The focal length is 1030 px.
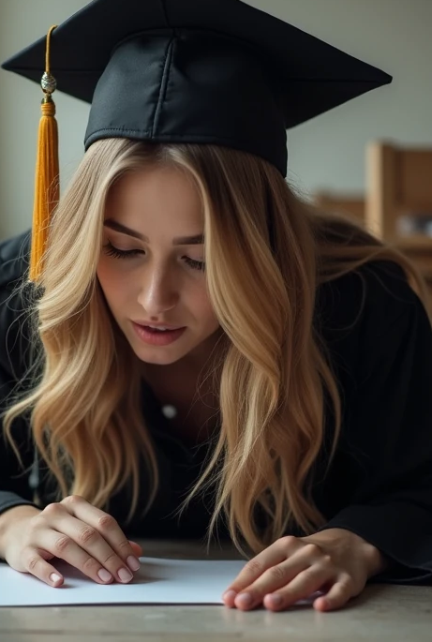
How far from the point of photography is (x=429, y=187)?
282cm

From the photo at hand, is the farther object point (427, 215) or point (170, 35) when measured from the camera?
point (427, 215)

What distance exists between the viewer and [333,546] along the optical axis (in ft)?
4.30

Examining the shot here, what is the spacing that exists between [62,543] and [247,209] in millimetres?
487

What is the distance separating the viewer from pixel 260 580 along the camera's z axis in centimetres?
124

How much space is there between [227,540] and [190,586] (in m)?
0.36

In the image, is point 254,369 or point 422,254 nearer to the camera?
point 254,369

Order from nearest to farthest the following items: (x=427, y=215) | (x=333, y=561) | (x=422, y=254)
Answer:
(x=333, y=561) → (x=422, y=254) → (x=427, y=215)

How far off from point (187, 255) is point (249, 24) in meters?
0.32

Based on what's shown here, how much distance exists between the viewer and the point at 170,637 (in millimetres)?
1135

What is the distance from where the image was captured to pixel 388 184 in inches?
111

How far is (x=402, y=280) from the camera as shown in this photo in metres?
1.65

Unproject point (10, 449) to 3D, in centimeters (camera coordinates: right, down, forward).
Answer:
(-34, 21, 168)

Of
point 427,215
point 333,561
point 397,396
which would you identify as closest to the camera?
point 333,561

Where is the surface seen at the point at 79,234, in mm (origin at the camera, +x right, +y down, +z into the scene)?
(-182, -115, 1358)

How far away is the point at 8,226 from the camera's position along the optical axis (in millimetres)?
6002

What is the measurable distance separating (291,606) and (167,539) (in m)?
0.46

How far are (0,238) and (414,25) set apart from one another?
272cm

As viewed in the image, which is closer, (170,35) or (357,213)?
(170,35)

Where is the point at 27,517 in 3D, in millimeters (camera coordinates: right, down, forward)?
(-260, 272, 1406)

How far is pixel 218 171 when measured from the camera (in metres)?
1.31

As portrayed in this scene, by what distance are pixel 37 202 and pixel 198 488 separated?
487 mm

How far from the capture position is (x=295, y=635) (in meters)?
1.15
